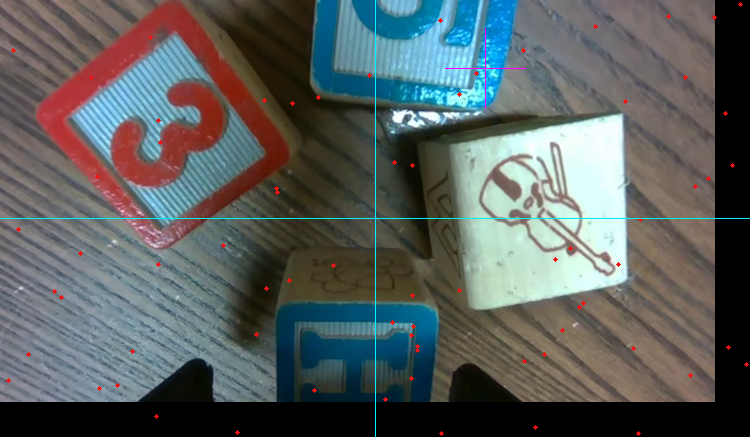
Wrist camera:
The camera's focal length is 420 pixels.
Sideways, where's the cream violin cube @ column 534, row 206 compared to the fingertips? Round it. 3 centimetres right
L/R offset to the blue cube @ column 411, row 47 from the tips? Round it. 1 centimetre right
